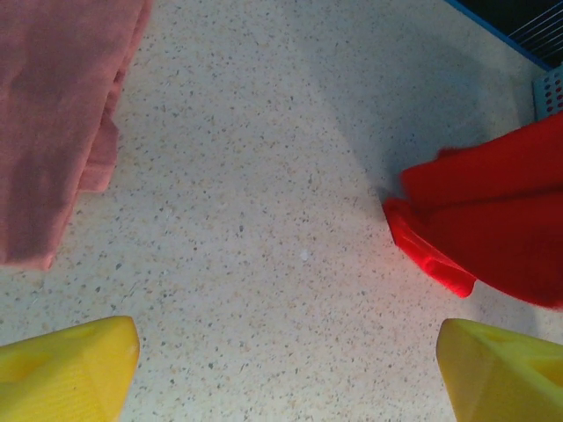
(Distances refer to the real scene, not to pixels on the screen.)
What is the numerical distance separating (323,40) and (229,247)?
252mm

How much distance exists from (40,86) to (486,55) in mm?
611

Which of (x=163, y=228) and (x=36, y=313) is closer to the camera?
(x=36, y=313)

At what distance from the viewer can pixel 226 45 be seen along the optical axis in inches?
12.18

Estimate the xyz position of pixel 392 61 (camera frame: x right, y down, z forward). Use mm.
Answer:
(138, -185, 423)

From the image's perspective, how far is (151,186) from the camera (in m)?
0.253

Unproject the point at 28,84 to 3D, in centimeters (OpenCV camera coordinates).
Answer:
(-15.3, -7.6, 20.5)

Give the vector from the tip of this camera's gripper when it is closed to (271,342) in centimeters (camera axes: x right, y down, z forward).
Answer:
(-0.9, 7.1, 18.0)

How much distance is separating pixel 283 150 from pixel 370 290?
0.158 m

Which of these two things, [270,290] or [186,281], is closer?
[186,281]

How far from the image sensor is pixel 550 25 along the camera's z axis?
595 mm

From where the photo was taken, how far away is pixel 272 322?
0.276 meters

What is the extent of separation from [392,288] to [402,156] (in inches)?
6.02

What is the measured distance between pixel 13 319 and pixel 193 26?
0.846 ft

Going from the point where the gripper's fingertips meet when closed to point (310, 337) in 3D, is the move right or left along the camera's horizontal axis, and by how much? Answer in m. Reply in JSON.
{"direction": "right", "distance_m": 0.023}

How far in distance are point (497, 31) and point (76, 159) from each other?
705mm

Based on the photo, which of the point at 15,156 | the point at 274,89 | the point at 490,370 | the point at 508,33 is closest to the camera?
the point at 490,370

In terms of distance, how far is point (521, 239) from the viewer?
262 millimetres

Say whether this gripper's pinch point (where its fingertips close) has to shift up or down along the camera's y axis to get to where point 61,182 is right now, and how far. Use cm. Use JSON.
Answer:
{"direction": "up", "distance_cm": 5.1}

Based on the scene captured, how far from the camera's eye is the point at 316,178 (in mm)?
328

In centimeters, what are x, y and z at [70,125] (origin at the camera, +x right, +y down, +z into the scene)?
(-13.0, -5.3, 21.0)

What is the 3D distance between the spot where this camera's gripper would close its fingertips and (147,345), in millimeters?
174

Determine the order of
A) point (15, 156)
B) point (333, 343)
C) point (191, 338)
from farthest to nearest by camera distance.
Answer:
point (333, 343) → point (191, 338) → point (15, 156)

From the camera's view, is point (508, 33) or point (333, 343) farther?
point (508, 33)

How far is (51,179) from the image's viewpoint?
204 mm

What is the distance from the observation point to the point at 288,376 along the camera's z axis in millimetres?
273

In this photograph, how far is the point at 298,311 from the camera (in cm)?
29.0
